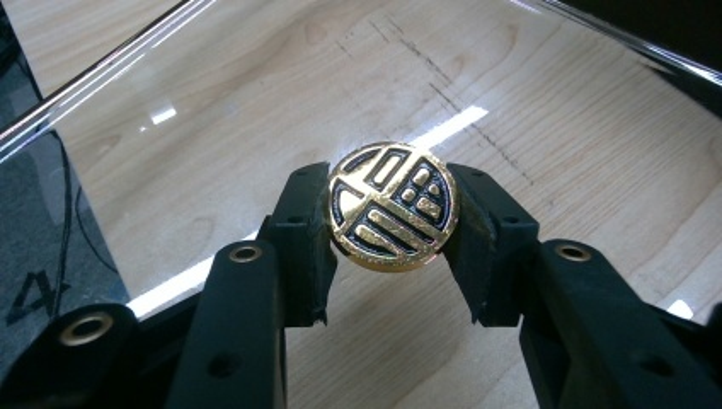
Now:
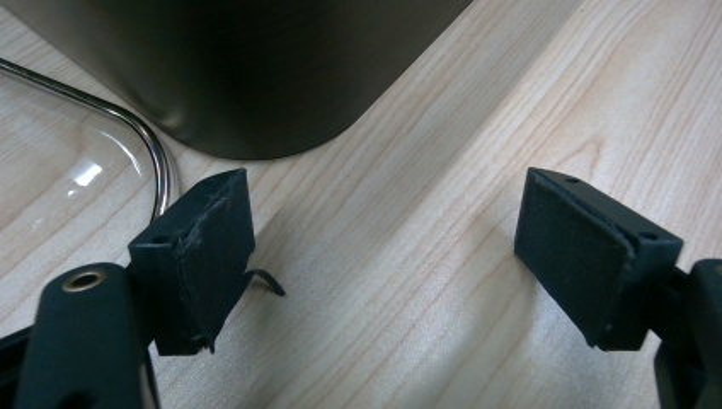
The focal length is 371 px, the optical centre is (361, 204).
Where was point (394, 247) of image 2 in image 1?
out of view
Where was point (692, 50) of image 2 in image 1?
out of view
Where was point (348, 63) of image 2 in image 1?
out of view
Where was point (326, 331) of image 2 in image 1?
out of view
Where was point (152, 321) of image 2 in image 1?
on the gripper
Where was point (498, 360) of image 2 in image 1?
out of view
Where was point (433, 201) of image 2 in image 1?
out of view
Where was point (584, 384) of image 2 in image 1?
out of view
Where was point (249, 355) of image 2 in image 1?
out of view
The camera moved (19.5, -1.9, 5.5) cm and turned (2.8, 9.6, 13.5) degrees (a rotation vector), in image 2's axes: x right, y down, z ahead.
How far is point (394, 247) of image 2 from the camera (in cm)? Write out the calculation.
In image 1: out of view, so can't triangulate
Depth by eye ≈ 10.2 cm
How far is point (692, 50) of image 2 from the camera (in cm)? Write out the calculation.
In image 1: out of view, so can't triangulate
Depth by eye ≈ 13.6 cm
